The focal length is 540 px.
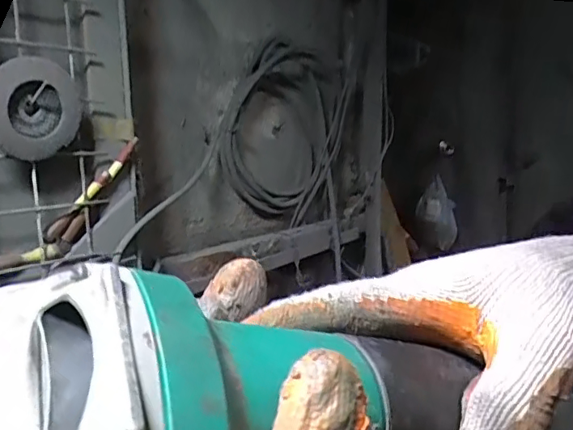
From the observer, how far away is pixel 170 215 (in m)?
0.774

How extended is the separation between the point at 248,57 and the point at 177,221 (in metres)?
0.293

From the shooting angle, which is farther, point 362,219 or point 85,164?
point 362,219

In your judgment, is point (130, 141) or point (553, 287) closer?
point (553, 287)

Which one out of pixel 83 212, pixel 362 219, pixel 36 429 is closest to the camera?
pixel 36 429

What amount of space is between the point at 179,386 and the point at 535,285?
15.7 cm

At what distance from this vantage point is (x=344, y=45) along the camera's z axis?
1.012 metres

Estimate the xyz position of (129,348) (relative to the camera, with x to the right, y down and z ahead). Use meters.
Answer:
(-0.036, 0.031, 0.123)

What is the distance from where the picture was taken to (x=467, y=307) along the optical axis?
21.8 cm

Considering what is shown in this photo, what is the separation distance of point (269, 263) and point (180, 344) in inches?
28.91

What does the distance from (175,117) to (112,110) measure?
0.188m

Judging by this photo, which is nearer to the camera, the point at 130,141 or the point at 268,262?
the point at 130,141

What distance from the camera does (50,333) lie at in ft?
0.439

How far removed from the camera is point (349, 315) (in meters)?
0.208

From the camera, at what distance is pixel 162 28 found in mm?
718

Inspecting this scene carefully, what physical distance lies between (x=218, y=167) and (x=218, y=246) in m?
0.123

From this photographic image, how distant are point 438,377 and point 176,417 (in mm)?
119

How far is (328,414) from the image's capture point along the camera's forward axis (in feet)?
0.457

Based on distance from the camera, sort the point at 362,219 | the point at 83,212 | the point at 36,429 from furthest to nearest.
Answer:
the point at 362,219, the point at 83,212, the point at 36,429

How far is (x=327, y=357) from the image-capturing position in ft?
0.486

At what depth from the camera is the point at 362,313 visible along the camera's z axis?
21.0 centimetres

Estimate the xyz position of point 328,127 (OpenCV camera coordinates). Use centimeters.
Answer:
(7.9, -16.4, 100.1)

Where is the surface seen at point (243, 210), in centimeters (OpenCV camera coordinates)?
(-7.1, -0.7, 88.3)
